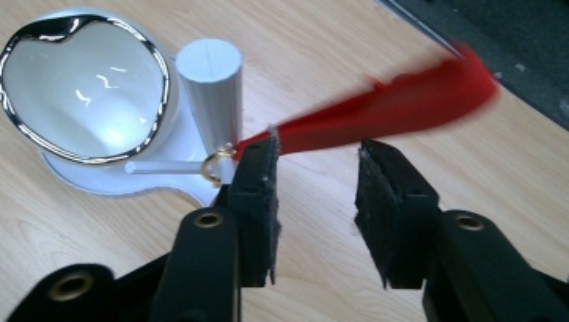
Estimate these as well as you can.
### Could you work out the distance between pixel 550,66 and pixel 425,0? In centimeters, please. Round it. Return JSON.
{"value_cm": 53}

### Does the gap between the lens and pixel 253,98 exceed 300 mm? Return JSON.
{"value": true}

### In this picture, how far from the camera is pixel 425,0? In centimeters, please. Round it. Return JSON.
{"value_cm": 126}

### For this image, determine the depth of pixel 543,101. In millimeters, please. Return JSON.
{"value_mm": 1212}

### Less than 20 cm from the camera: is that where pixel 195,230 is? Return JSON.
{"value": true}

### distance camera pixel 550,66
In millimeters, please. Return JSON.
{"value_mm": 1246}

